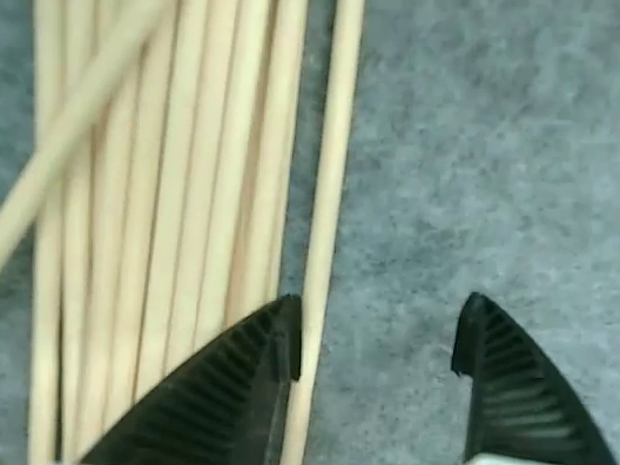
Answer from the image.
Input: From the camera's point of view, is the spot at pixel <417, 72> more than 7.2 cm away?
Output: yes
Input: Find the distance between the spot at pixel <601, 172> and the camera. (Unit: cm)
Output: 12.7
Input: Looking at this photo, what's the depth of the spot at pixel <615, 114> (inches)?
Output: 4.9
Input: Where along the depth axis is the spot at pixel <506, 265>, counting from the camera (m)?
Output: 0.131
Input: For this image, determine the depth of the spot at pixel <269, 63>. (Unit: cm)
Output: 11.9
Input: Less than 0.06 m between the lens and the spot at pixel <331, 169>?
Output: no
